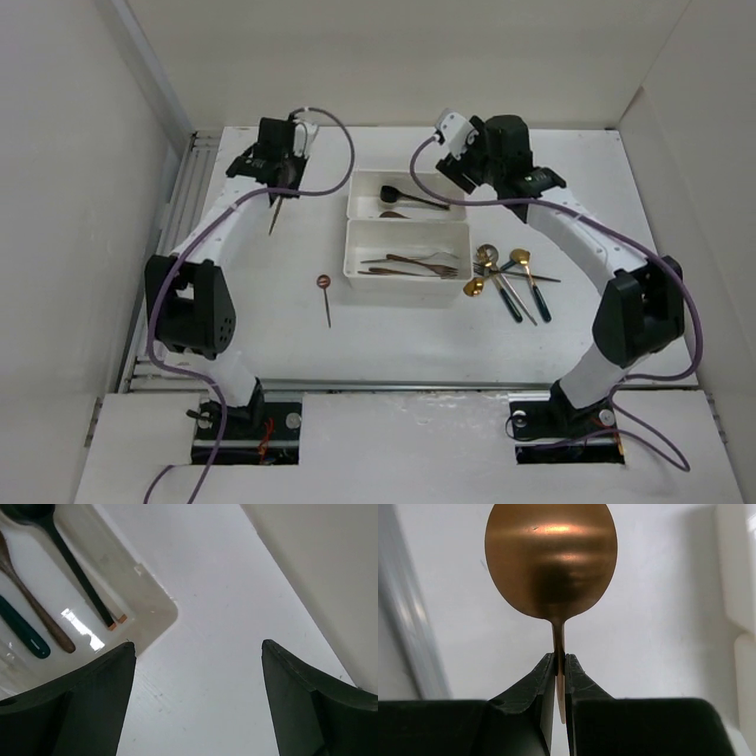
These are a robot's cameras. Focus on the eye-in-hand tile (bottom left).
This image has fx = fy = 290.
(1) Need the left-right offset of the brown spoon at pixel x=17, y=581 wrt the fingertips. Answer in a sentence.
Solution: The off-center distance of the brown spoon at pixel x=17, y=581 from the gripper centerline is 0.182 m to the left.
(2) How far to go forward till I'm level with the black spoon at pixel x=48, y=529? Answer in a sentence.
Solution: The remaining forward travel before the fingers are even with the black spoon at pixel x=48, y=529 is 0.151 m.
(3) what depth is the brown spoon at pixel x=17, y=581 at
Answer in a sentence.
Solution: Looking through the camera, the brown spoon at pixel x=17, y=581 is about 0.277 m away.
(4) Left or right of the claw is the black spoon at pixel x=48, y=529? Answer in a sentence.
Solution: In this image, the black spoon at pixel x=48, y=529 sits on the gripper's left.
